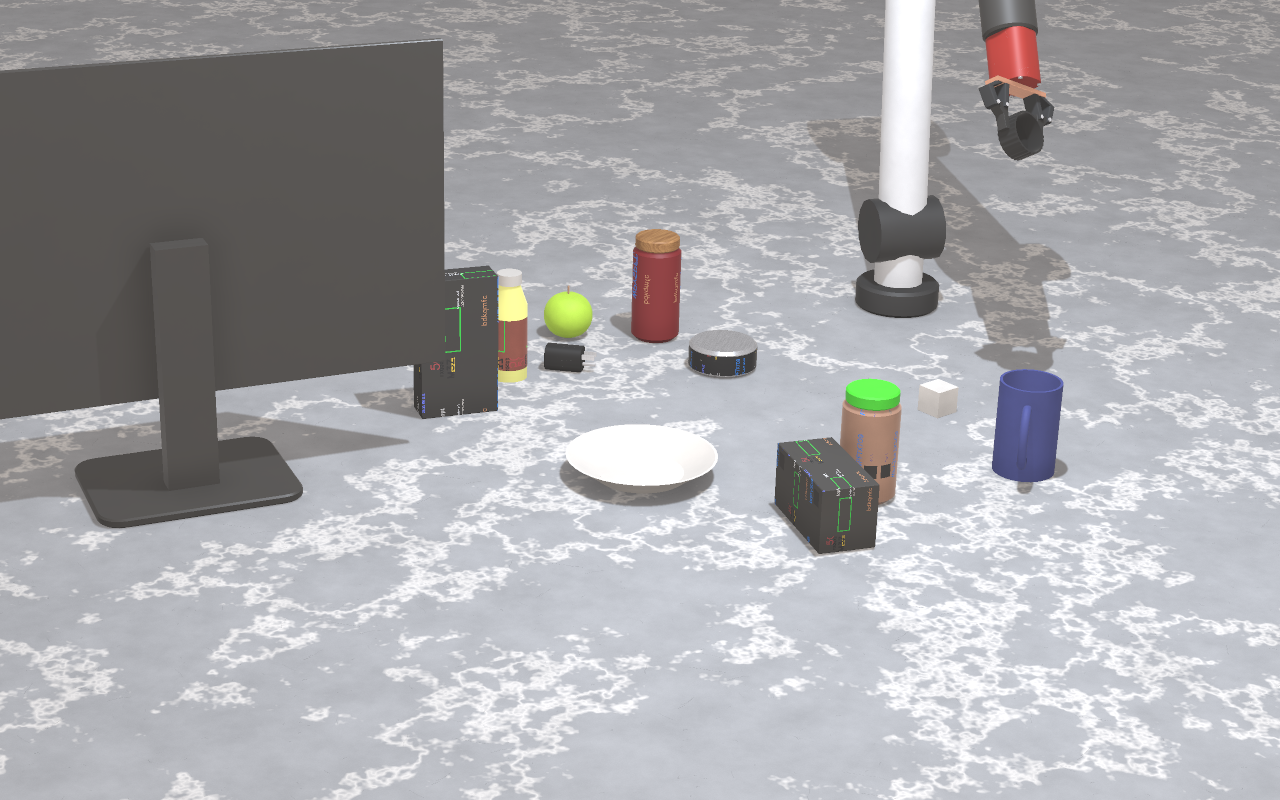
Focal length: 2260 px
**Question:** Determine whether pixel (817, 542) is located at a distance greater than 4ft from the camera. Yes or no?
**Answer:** Yes.

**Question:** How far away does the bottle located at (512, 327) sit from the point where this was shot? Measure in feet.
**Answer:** About 8.9ft.

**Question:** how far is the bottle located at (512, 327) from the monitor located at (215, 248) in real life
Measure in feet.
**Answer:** About 1.5ft.

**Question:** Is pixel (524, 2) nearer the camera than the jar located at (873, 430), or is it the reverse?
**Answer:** The jar located at (873, 430).

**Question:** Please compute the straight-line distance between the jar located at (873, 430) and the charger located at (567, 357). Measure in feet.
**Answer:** About 1.7ft.

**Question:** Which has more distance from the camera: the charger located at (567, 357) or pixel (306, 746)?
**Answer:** The charger located at (567, 357).

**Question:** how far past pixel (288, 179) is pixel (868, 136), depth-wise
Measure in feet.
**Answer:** About 4.8ft.

